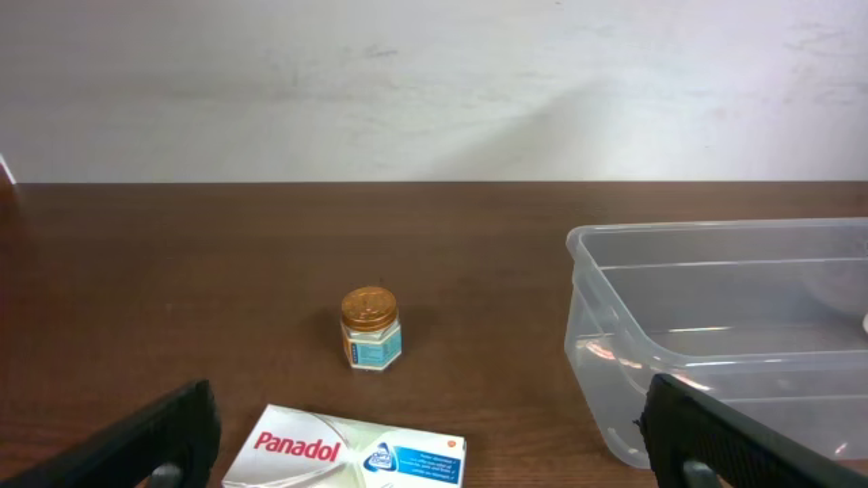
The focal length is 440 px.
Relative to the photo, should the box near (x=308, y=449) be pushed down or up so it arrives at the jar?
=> up
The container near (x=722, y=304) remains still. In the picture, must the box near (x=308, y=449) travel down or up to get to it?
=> up
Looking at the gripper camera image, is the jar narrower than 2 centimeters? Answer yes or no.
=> no
